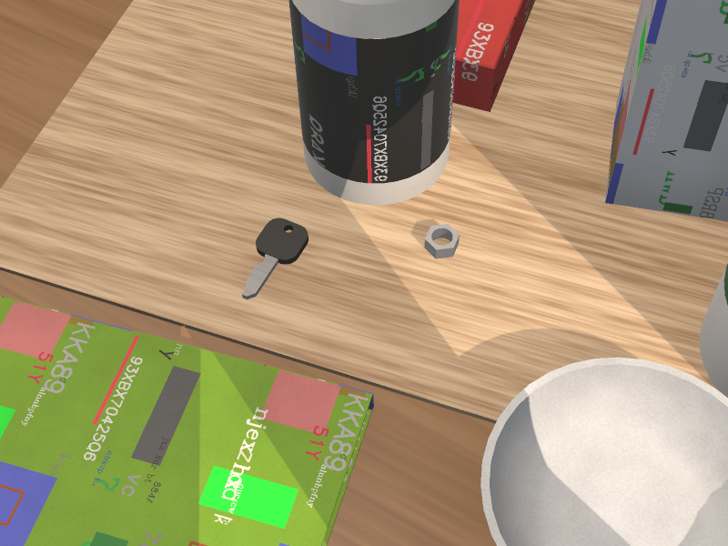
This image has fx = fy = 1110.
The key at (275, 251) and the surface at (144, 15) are 168 millimeters apart.
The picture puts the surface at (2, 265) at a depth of 470 millimeters.
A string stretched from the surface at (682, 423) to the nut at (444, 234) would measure 127 millimeters.
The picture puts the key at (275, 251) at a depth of 467 millimeters.
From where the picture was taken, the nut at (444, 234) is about 472 millimeters away.
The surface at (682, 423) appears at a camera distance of 408 millimeters.
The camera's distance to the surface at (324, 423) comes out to 414 millimeters.
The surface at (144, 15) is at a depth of 557 millimeters.
